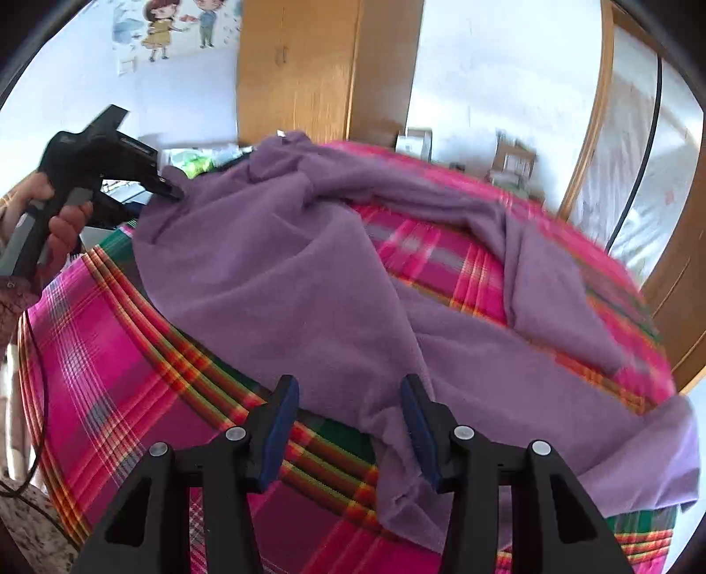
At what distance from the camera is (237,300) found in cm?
16.7

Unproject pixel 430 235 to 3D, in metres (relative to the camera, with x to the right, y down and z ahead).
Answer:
(0.086, -0.080, 0.277)

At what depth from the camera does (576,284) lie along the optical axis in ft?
0.729

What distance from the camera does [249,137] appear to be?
4.164 ft

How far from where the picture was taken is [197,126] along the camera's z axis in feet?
3.499

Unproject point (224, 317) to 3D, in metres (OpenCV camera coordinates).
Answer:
(-0.082, 0.005, 0.163)

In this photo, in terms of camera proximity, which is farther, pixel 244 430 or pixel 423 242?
pixel 423 242

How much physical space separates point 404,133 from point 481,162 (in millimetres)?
463

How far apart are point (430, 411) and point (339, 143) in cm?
63.1

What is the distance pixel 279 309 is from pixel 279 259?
53mm

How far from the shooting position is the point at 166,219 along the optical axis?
229 mm

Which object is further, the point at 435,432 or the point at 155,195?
the point at 155,195

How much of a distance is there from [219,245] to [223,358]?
0.348 feet

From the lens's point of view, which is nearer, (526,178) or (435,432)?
(435,432)

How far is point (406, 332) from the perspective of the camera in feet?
0.478

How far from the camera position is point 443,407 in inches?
3.54

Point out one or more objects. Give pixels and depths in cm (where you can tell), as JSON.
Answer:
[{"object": "wooden wardrobe", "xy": [300, 66]}, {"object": "plaid cloth", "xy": [102, 353]}, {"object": "sweater", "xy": [274, 265], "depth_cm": 19.5}]

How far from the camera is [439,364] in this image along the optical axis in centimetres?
15.2
